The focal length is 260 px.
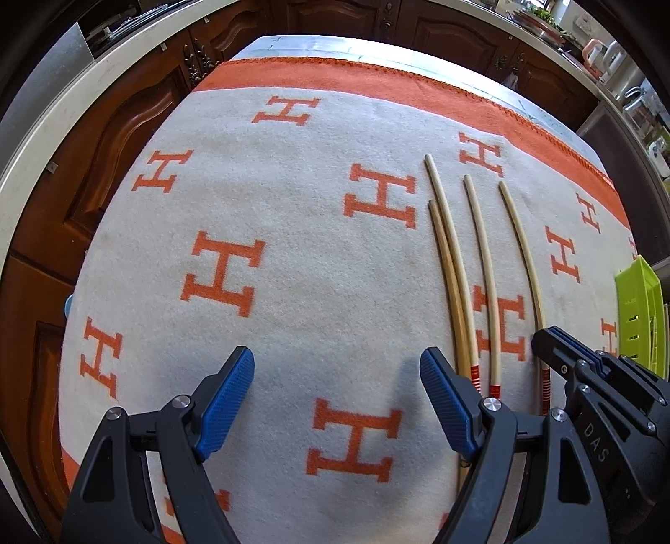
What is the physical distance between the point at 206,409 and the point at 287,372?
56 mm

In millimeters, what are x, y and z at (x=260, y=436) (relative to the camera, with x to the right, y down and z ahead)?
(-38, 80, 114)

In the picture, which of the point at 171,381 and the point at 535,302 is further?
the point at 535,302

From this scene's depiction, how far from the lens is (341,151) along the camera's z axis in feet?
0.553

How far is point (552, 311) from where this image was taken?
143 millimetres

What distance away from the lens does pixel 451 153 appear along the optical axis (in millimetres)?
177

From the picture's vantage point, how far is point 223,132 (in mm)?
172

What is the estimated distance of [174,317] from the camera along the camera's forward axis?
0.129 metres

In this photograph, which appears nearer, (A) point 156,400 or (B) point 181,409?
(B) point 181,409

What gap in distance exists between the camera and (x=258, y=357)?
12.6cm

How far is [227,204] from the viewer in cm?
15.1

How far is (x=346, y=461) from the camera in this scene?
0.112 meters

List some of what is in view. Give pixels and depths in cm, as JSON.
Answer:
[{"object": "chopsticks", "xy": [454, 284], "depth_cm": 14.0}, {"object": "H-patterned cloth", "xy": [293, 259], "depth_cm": 14.3}]

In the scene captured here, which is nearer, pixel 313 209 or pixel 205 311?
pixel 205 311

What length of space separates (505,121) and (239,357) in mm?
342

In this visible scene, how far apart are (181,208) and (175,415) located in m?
0.137

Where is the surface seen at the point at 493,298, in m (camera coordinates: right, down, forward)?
(0.099, 0.009, 0.138)

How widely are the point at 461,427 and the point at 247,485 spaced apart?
116 millimetres
